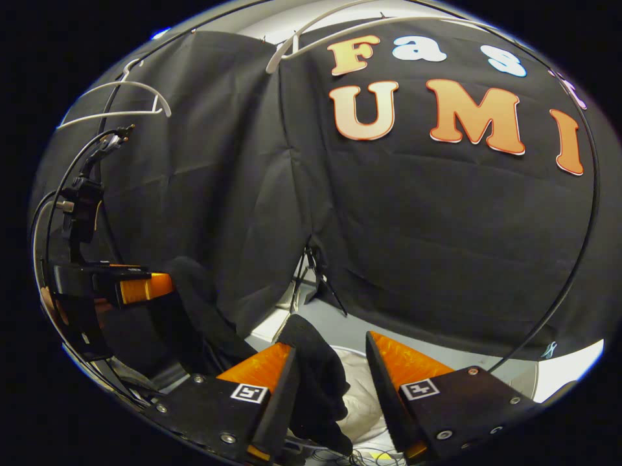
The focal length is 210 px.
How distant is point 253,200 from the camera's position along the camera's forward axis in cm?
93.6

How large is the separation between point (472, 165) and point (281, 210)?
2.843 feet

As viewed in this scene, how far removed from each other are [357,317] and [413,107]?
4.224ft

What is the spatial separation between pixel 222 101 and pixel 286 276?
1092mm

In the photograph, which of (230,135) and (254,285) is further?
(254,285)

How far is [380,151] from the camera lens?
0.761 meters

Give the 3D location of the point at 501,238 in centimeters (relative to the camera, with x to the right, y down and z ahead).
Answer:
(71.8, 1.8, 54.1)

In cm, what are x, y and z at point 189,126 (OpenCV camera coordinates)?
(-52.1, -50.5, 65.5)

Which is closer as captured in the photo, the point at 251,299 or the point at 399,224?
the point at 399,224

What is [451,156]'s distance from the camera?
22.75 inches

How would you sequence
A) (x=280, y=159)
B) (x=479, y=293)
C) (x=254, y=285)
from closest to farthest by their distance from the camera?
(x=479, y=293), (x=280, y=159), (x=254, y=285)

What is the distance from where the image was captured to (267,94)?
810mm

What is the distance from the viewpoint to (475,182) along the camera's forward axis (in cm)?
55.1

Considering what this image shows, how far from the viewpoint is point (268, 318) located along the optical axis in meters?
1.223

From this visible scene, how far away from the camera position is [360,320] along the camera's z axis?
1144 mm

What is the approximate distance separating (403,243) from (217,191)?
0.853 m

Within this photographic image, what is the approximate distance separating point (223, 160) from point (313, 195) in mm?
488

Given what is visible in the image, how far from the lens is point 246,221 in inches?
37.22

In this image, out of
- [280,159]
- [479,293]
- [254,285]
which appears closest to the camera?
[479,293]

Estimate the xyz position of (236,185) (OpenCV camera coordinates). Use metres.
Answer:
(-0.342, -0.244, 0.879)

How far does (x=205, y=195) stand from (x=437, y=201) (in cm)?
94.6

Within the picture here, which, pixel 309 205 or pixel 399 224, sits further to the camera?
pixel 309 205

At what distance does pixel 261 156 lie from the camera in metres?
0.899
